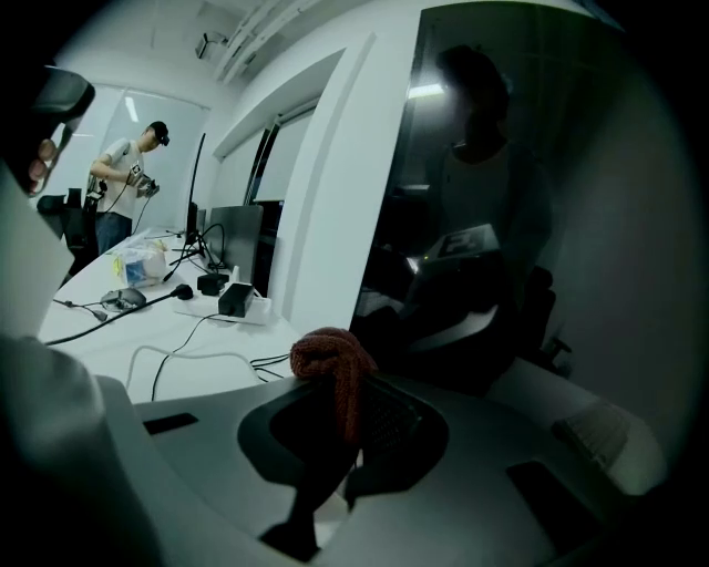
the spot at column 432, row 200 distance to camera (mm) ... 72
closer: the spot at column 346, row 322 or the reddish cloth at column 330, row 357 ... reddish cloth at column 330, row 357
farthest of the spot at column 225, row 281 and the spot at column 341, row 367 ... spot at column 225, row 281
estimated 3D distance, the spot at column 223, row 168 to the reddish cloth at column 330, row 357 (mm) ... 2379
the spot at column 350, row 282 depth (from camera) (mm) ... 368
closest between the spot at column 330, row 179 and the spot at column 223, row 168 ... spot at column 330, row 179
